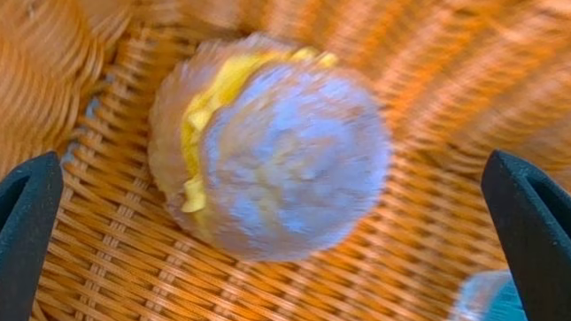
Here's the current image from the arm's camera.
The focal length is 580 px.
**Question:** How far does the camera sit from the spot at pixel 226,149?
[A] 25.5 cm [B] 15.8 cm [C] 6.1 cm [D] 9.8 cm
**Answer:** B

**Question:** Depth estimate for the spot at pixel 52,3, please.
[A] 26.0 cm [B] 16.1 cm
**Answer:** B

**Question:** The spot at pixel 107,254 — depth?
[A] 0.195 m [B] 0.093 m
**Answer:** A

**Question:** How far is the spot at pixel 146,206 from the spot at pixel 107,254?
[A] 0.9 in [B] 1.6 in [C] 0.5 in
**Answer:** A

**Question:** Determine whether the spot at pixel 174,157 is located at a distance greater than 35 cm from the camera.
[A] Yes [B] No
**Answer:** B

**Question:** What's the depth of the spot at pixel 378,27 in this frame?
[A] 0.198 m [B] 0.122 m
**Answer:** A

